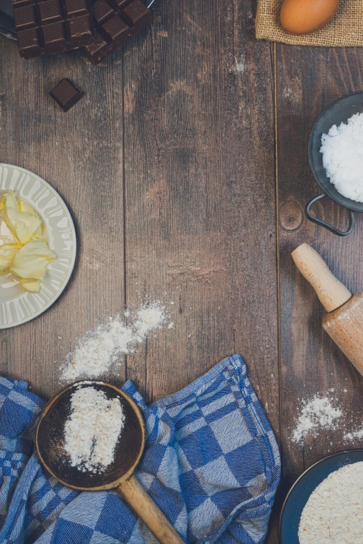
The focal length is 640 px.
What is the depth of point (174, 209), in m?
0.554
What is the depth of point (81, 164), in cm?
55.7
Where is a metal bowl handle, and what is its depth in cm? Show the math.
Position in the image: (327, 224)
Edge pixels: (306, 206), (352, 230)
Size in the image = √((352 - 306)² + (230 - 206)²) = 52 px
Physical size ≈ 4.1 cm
Distance = focal length · physical size / size in the image = 640 · 4.1 / 52 = 50.5 cm
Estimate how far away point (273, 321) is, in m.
0.551
